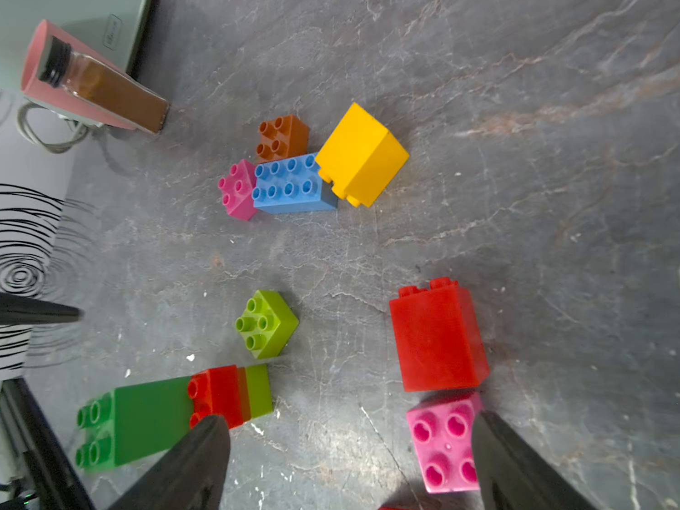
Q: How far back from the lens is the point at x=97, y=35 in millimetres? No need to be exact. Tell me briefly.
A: Maybe 397mm.
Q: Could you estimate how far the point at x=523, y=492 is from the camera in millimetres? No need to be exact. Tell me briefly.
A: Roughly 68mm.
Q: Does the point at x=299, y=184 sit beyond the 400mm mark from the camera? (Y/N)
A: N
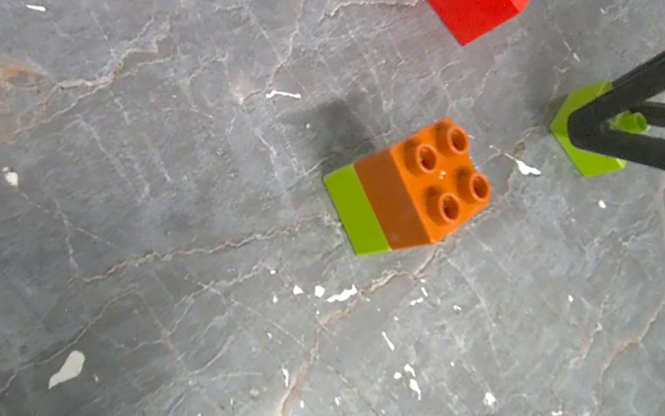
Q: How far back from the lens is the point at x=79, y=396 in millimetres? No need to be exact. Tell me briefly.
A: Maybe 137mm.
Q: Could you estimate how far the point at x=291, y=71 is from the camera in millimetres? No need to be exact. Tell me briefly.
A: Roughly 198mm.
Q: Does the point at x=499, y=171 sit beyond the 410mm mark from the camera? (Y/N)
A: N
